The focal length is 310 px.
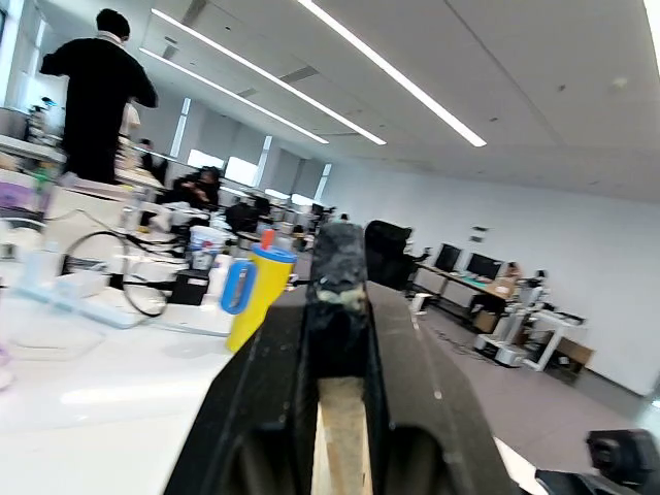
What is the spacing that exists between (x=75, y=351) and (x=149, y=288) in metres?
0.26

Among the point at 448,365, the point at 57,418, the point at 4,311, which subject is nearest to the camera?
the point at 448,365

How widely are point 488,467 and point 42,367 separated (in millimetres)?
549

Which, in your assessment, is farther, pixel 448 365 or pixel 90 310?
pixel 90 310

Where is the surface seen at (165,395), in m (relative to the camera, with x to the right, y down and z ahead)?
(-0.236, 0.173, 0.431)

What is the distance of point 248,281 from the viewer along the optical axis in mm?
557

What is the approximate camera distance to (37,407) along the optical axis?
0.34m

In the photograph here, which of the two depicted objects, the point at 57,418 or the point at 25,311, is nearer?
the point at 57,418

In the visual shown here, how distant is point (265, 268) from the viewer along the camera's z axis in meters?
0.57

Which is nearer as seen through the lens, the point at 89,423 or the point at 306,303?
the point at 306,303

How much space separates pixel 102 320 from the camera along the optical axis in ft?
1.81

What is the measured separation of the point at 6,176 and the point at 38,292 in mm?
669

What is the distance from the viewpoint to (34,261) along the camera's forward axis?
55.0cm

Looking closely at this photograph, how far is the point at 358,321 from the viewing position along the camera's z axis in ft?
0.22

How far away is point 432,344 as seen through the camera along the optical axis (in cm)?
6.4

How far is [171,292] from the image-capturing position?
708 millimetres

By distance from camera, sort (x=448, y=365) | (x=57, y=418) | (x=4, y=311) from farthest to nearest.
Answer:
(x=4, y=311) → (x=57, y=418) → (x=448, y=365)

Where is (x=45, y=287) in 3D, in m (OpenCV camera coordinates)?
(-0.515, 0.031, 0.551)

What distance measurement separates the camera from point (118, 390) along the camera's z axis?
0.41m

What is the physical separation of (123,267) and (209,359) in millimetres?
401

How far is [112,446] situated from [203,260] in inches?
22.42

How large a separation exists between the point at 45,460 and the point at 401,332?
0.41 m

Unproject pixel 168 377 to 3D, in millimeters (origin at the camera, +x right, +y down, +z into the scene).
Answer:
(-250, 161, 466)
